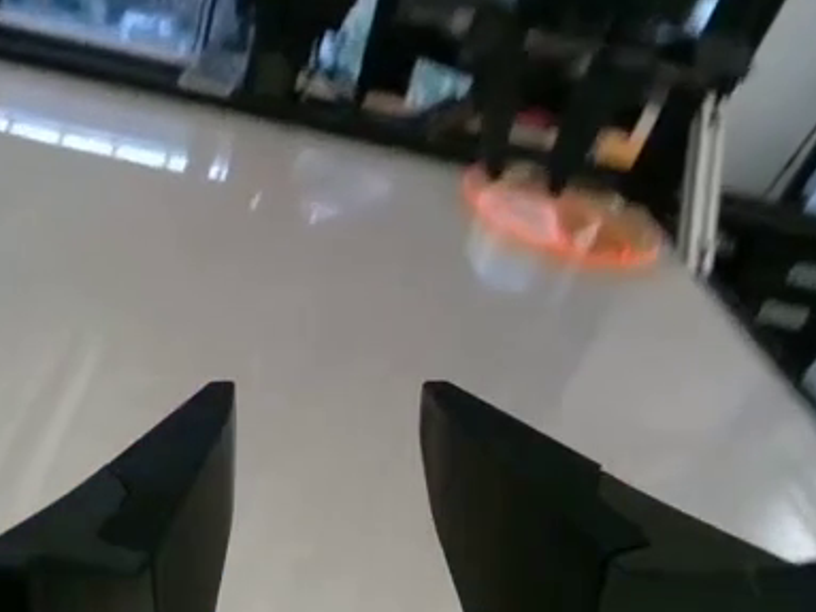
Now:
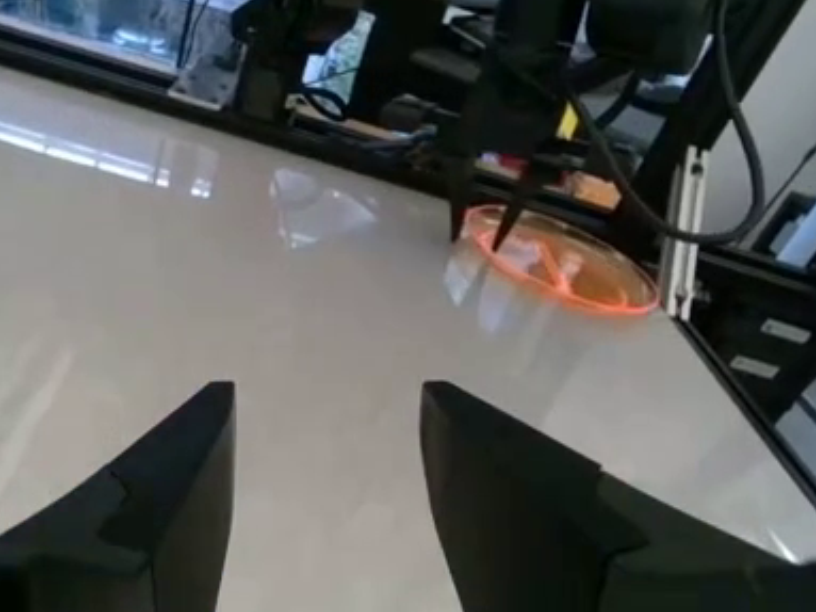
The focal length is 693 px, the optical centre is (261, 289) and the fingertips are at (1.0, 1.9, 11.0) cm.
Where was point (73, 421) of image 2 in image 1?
[107, 406]
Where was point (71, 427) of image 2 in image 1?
[105, 412]
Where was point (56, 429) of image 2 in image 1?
[91, 415]
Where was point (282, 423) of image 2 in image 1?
[297, 409]
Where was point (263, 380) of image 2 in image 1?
[285, 361]
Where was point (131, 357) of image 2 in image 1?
[158, 342]
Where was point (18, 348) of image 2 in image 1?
[50, 340]
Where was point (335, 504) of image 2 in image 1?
[348, 494]
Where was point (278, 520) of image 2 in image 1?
[288, 509]
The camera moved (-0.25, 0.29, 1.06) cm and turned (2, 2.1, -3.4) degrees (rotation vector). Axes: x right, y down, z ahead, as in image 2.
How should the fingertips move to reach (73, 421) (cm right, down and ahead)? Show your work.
In image 1: (107, 406)
Lens distortion: small
With the camera's turn undone = (107, 406) rotated by (-2, -2.1, 3.4) degrees = (72, 422)
Disparity in x = 72 − 73 = -1 px, too small to triangulate
Depth ≈ 28.2 cm
Right of the camera = (x − centre x) × depth ÷ focal length = (73 − 261) × 28.2 ÷ 693 = -7.7 cm
Down from the camera = (y − centre y) × depth ÷ focal length = (421 − 289) × 28.2 ÷ 693 = 5.4 cm
From the fingertips = (right, down, depth) − fingertips = (-7.7, 5.4, 28.2) − (1.0, 1.9, 11.0) = (-8.7, 3.5, 17.2) cm
Is that point where the fingertips would close? no
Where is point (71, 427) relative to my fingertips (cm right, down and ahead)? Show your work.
In image 1: (105, 412)
Lens distortion: small
With the camera's turn undone = (105, 412) rotated by (-2, -2.1, 3.4) degrees = (69, 428)
Disparity in x = 69 − 71 = -2 px, too small to triangulate
Depth ≈ 27.9 cm
Right of the camera = (x − centre x) × depth ÷ focal length = (71 − 261) × 27.9 ÷ 693 = -7.6 cm
Down from the camera = (y − centre y) × depth ÷ focal length = (427 − 289) × 27.9 ÷ 693 = 5.6 cm
From the fingertips = (right, down, depth) − fingertips = (-7.6, 5.6, 27.9) − (1.0, 1.9, 11.0) = (-8.6, 3.7, 16.9) cm
Is that point where the fingertips would close? no
